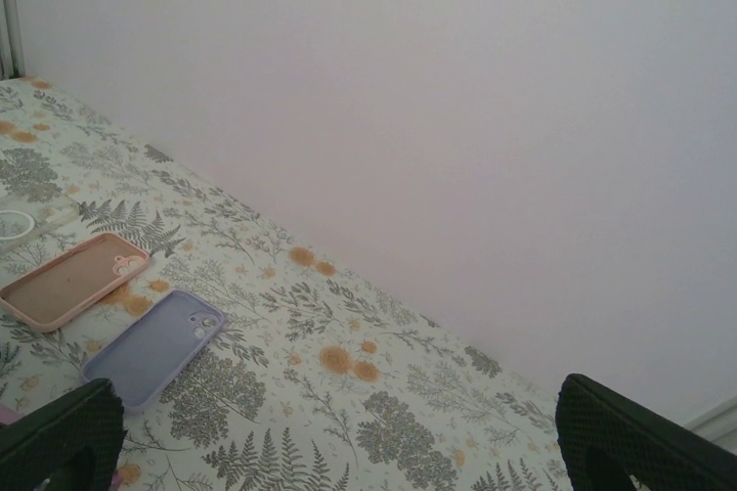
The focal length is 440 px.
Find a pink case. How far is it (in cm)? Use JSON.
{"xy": [53, 292], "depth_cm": 47.8}
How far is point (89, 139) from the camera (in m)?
0.702
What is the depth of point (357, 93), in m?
0.538
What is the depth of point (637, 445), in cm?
7.0
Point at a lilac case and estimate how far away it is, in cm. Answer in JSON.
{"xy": [149, 352], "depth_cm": 46.8}
